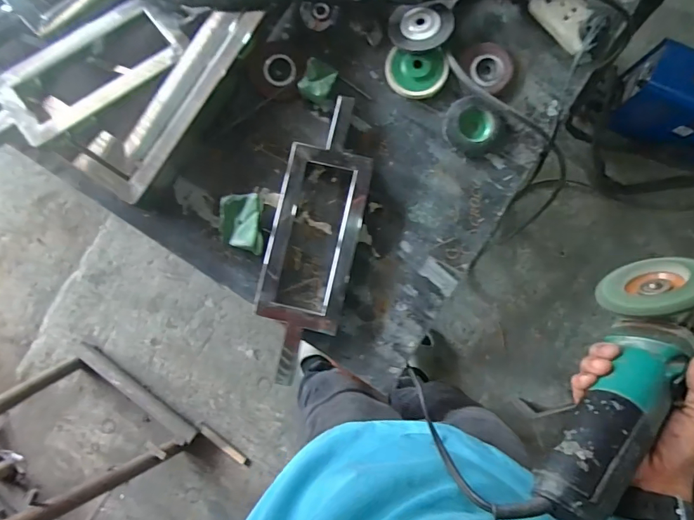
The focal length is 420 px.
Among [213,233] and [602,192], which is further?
[602,192]

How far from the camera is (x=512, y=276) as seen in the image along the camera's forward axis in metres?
1.370

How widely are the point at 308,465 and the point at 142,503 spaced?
1.273 meters

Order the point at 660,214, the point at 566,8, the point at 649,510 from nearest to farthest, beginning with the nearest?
1. the point at 649,510
2. the point at 566,8
3. the point at 660,214

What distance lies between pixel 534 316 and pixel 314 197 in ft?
3.320

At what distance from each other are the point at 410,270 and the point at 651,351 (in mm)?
328

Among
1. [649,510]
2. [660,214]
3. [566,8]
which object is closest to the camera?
[649,510]

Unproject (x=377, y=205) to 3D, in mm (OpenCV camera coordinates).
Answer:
(47, -86, 661)

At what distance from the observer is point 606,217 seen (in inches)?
53.27

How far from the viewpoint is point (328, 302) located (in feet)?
2.069

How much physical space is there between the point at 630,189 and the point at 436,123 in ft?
3.306

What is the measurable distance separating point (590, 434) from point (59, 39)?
2.777 feet

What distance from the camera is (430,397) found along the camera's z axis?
2.469 feet

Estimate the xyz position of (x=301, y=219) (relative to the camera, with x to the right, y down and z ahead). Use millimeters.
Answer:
(-71, -63, 662)

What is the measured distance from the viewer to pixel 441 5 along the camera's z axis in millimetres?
656

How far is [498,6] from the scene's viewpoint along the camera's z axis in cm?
66.8

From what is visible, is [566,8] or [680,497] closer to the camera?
[680,497]

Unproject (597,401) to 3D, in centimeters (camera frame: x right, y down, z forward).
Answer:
(21.5, 12.1, 36.1)

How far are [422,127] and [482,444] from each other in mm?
465

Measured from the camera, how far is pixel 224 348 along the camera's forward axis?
4.623ft

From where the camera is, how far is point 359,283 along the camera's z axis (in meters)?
0.656

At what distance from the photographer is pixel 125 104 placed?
65.2 cm

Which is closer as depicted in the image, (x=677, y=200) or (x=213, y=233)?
(x=213, y=233)
